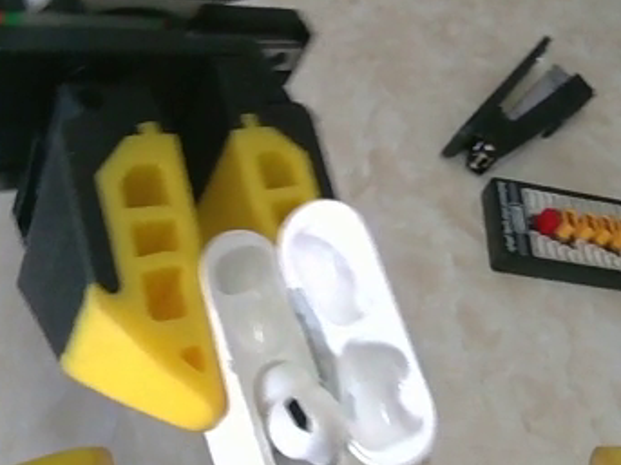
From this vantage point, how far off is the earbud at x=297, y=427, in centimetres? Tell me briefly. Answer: The earbud at x=297, y=427 appears at a camera distance of 14.2 centimetres.
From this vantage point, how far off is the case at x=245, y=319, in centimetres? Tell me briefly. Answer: The case at x=245, y=319 appears at a camera distance of 15.5 centimetres.
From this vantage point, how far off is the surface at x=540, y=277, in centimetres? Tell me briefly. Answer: The surface at x=540, y=277 appears at a camera distance of 46.5 centimetres.
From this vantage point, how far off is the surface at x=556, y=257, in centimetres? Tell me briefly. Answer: The surface at x=556, y=257 appears at a camera distance of 45.7 centimetres.
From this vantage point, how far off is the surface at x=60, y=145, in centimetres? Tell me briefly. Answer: The surface at x=60, y=145 appears at a camera distance of 15.0 centimetres.
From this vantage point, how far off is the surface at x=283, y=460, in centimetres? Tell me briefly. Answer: The surface at x=283, y=460 appears at a camera distance of 14.9 centimetres.
